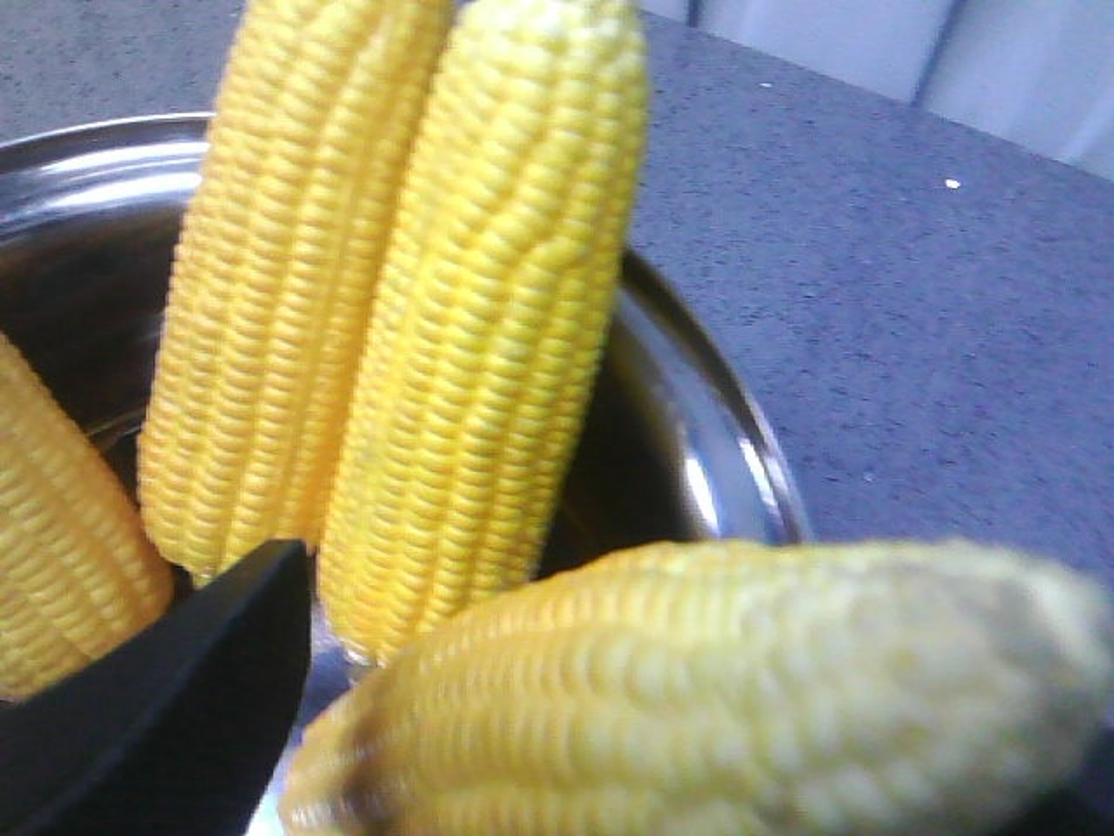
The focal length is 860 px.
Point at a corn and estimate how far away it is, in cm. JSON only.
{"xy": [326, 77], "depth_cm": 17.1}
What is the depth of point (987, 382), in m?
0.370
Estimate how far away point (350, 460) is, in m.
0.197
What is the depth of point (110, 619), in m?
0.202
